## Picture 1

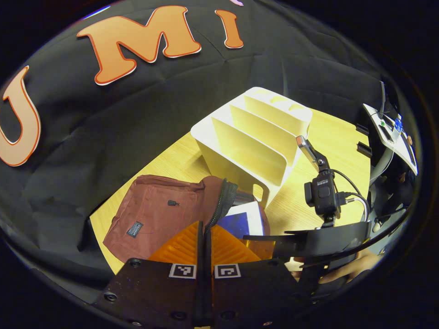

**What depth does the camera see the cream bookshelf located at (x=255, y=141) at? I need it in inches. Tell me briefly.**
Its depth is about 13.1 inches.

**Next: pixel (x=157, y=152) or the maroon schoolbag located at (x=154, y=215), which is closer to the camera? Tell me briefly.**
The maroon schoolbag located at (x=154, y=215), it seems.

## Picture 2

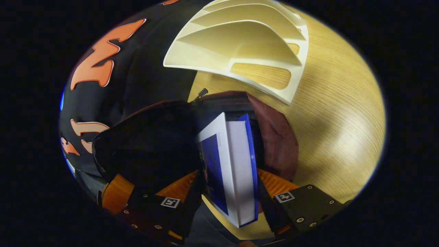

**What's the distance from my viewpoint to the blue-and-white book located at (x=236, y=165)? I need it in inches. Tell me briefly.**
It's 3.3 inches away.

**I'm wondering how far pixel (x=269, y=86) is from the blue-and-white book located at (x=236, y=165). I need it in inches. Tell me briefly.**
That's roughly 7.1 inches.

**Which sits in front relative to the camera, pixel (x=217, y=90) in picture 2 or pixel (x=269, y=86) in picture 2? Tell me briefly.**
The closer one is pixel (x=269, y=86) in picture 2.

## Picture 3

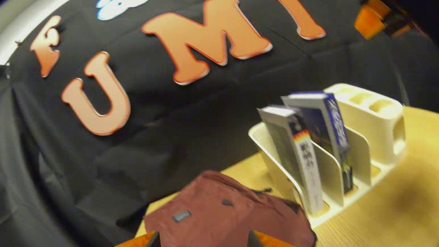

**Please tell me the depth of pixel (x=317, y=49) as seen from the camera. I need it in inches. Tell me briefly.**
It's about 24.4 inches away.

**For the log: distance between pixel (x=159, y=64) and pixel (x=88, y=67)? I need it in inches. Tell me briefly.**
Looks like 11.5 inches.

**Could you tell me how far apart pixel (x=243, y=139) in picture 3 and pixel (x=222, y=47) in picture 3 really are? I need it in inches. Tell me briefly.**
Estimated: 15.3 inches.

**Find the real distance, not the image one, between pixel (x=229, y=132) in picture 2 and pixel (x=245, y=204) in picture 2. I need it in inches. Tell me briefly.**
It comes to 3.1 inches.

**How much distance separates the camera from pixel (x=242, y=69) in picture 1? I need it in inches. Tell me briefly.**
23.8 inches.

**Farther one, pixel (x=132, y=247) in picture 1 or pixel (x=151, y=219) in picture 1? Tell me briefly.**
The farther one is pixel (x=151, y=219) in picture 1.

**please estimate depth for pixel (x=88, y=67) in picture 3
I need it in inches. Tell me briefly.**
It's about 20.8 inches away.

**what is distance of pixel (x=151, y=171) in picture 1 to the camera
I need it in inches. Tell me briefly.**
20.8 inches from the camera.

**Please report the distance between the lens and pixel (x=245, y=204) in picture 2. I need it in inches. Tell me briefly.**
Estimated at 3.0 inches.

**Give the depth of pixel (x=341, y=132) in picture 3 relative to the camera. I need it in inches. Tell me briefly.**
Close to 11.3 inches.

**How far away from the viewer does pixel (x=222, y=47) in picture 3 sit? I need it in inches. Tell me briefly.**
Close to 21.8 inches.

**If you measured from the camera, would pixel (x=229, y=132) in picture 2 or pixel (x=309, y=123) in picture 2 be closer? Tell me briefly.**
Pixel (x=229, y=132) in picture 2 is closer.

